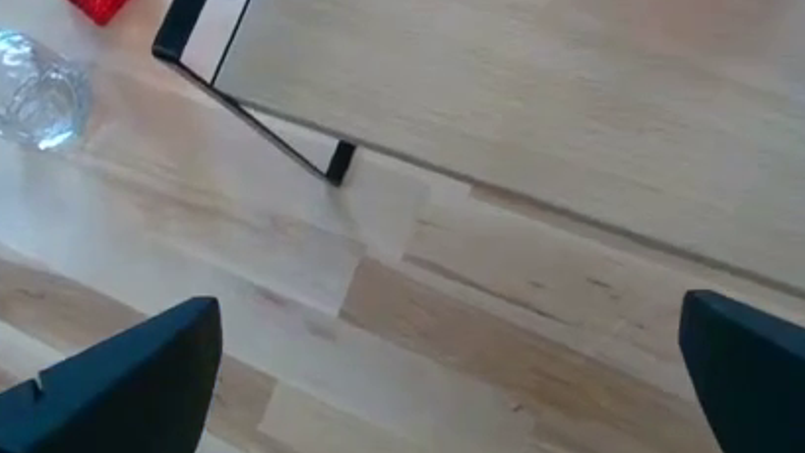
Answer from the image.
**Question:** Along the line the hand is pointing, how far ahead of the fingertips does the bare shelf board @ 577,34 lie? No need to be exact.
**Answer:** About 12 cm.

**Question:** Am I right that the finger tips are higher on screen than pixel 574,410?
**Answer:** Yes.

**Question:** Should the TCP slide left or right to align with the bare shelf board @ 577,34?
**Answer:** Easy: right.

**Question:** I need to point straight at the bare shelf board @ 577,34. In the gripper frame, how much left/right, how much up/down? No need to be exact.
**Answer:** Shift 5 cm to the right and 4 cm up.

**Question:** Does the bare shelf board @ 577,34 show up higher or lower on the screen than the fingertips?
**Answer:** In the image, the bare shelf board @ 577,34 appears higher than the fingertips.

